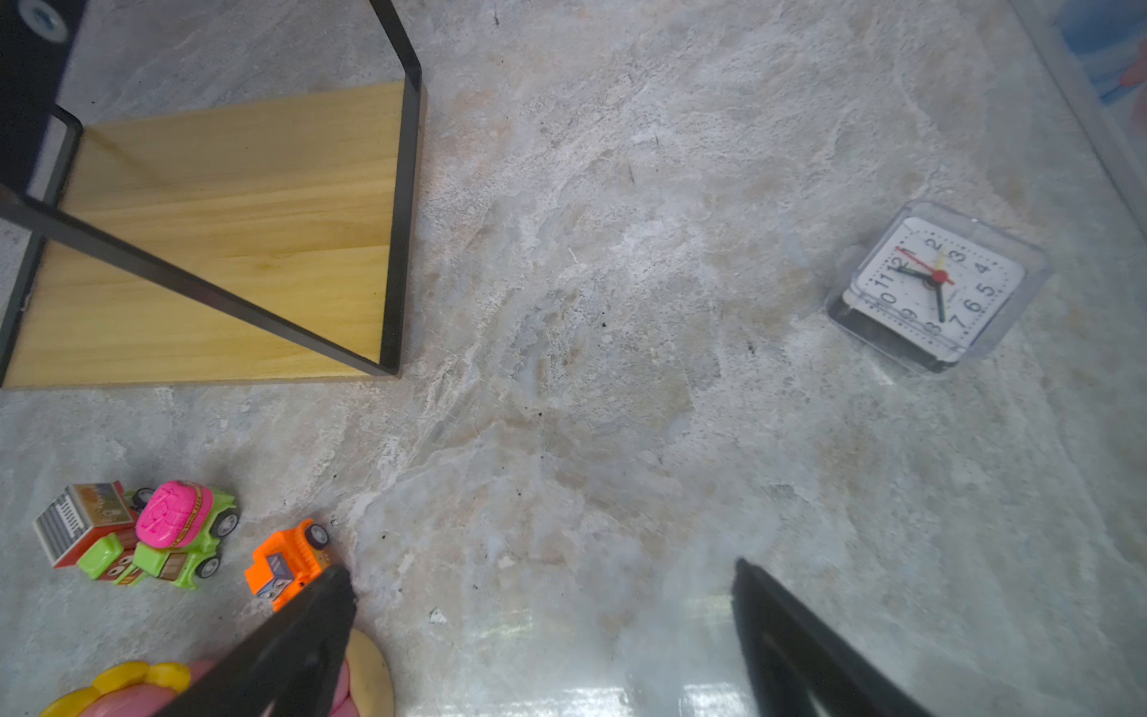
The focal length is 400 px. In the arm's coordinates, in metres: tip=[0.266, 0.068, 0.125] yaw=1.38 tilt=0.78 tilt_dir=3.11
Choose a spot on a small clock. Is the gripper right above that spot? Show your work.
Small clock: at (938, 292)
Spot straight below the gripper: (575, 535)
Offset right in the picture: about 0.166 m
Offset up in the picture: about 0.097 m
Picture right, in the arm's axes = (cos(yaw), sin(yaw)) = (cos(1.38), sin(1.38)) = (0.190, 0.982)
Picture up, in the arm's axes = (-sin(yaw), cos(yaw)) = (-0.982, 0.190)
Move = offset right * picture right + offset up * picture up = 0.166 * (0.190, 0.982) + 0.097 * (-0.982, 0.190) = (-0.064, 0.181) m
New position = tip + move = (0.266, 0.068) + (-0.064, 0.181) = (0.202, 0.249) m
Length of the move = sqrt((-0.064)^2 + 0.181^2) = 0.192 m
Lined up (within 0.02 m)? 0.192 >= 0.02, so no
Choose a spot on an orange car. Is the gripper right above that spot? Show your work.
Orange car: at (292, 558)
Spot straight below the gripper: (575, 535)
Offset right in the picture: about -0.137 m
Offset up in the picture: about -0.009 m
Picture right, in the arm's axes = (cos(yaw), sin(yaw)) = (cos(1.38), sin(1.38)) = (0.190, 0.982)
Picture up, in the arm's axes = (-sin(yaw), cos(yaw)) = (-0.982, 0.190)
Move = offset right * picture right + offset up * picture up = -0.137 * (0.190, 0.982) + (-0.009) * (-0.982, 0.190) = (-0.017, -0.136) m
New position = tip + move = (0.266, 0.068) + (-0.017, -0.136) = (0.249, -0.068) m
Length of the move = sqrt((-0.017)^2 + (-0.136)^2) = 0.137 m
Lined up (within 0.02 m)? 0.137 >= 0.02, so no
